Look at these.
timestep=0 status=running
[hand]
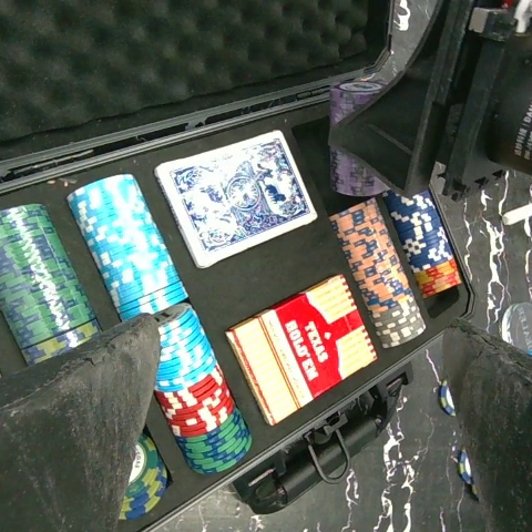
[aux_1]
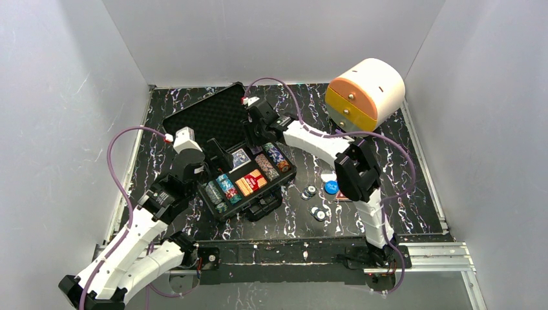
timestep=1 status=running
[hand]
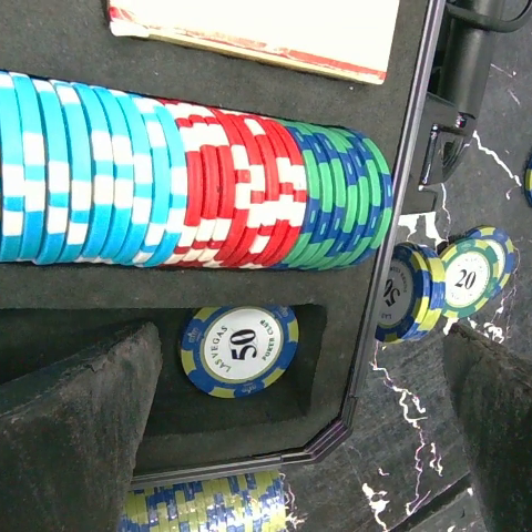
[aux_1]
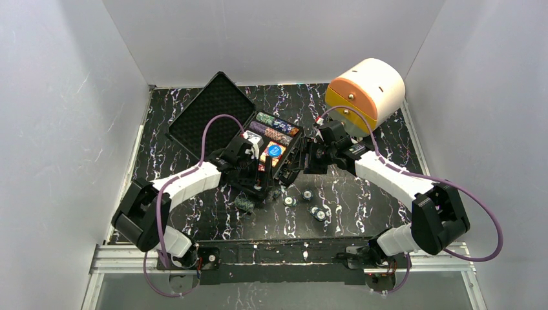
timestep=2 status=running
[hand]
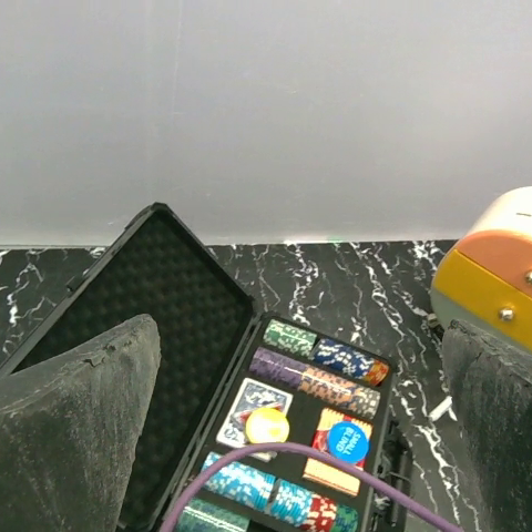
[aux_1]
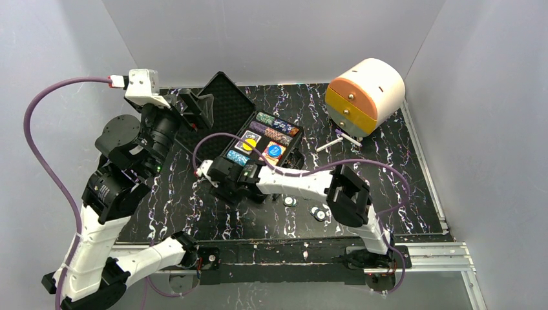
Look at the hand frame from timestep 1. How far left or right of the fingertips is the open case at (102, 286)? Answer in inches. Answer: 1.9 in to the left
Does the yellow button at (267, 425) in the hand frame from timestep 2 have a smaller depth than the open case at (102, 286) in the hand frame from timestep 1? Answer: no
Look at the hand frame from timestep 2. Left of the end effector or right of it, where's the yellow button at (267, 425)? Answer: left
